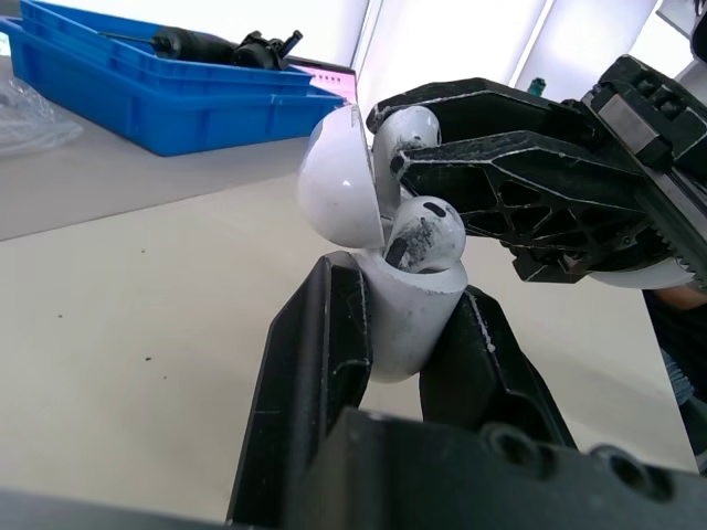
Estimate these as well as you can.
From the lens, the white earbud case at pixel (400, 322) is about 73 millimetres away.
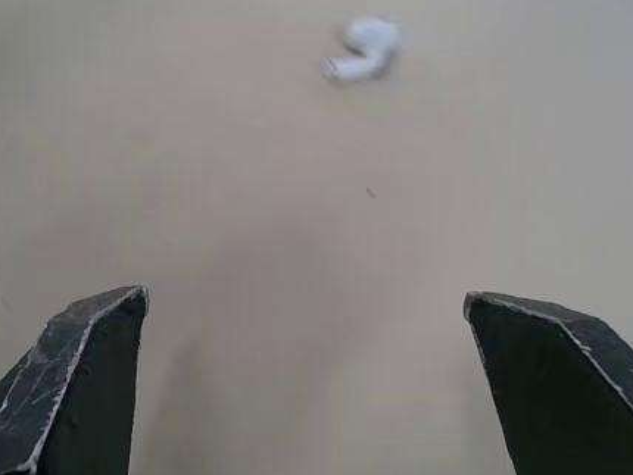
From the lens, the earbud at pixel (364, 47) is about 188 millimetres away.
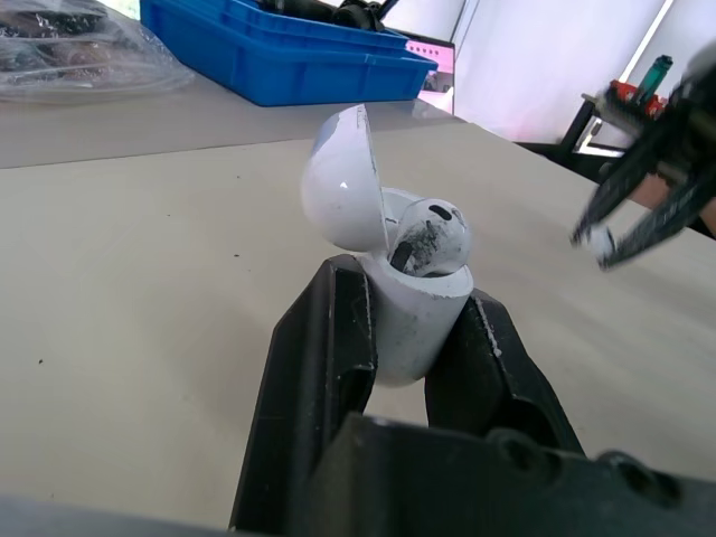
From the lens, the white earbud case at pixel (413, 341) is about 75 millimetres away.
